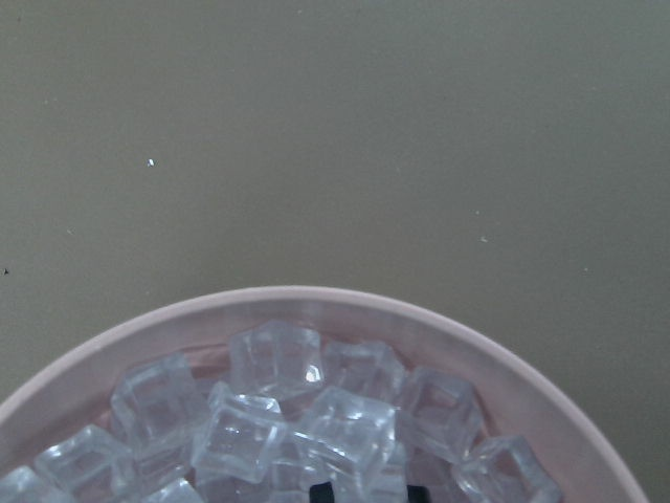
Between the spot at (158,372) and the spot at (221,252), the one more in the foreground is the spot at (158,372).
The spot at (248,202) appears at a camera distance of 8.9 in.
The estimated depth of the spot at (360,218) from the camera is 8.9 in.
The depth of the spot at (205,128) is 9.1 in.
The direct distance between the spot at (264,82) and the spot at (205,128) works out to 1.4 in.
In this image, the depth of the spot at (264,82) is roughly 9.2 in.
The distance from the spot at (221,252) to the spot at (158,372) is 2.7 in.
